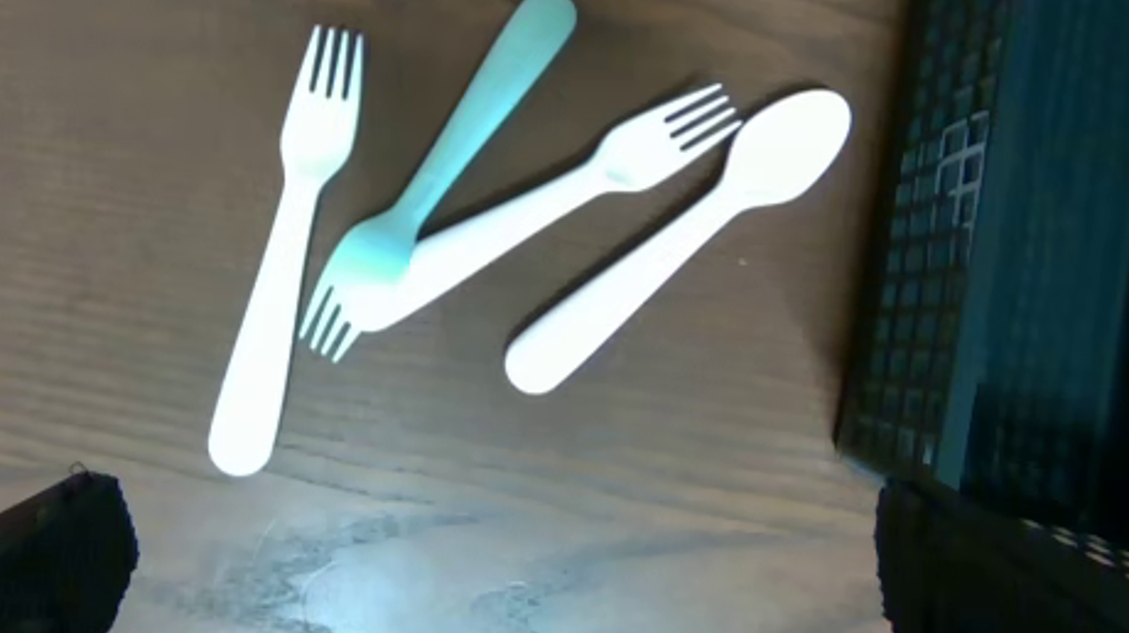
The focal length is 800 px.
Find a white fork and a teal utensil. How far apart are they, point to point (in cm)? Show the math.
White fork: at (288, 261), depth ≈ 28.9 cm
Teal utensil: at (484, 101), depth ≈ 29.8 cm
Gap across the image ≈ 9.3 cm
Depth gap = 29.8 - 28.9 = 0.9 cm
Total distance = √(gap across the image² + depth gap²) = √(9.3² + 0.9²) = 9.3 cm
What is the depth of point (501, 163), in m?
0.299
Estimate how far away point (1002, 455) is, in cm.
29.4
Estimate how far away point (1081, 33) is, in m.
0.312
